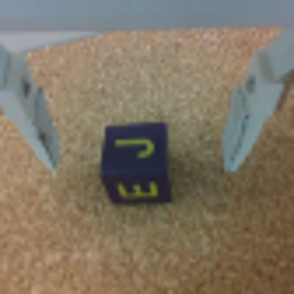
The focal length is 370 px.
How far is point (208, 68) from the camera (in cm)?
27.6
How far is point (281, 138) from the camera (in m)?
0.230
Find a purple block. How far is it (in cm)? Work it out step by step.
Pixel: (134, 169)
Endpoints: (136, 124), (136, 201)
Apparent size = 201 - 124 = 77 px
Physical size ~ 4.3 cm
Distance = focal length * physical size / apparent size = 370 * 4.3 / 77 = 20.7 cm
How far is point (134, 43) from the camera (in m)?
0.304
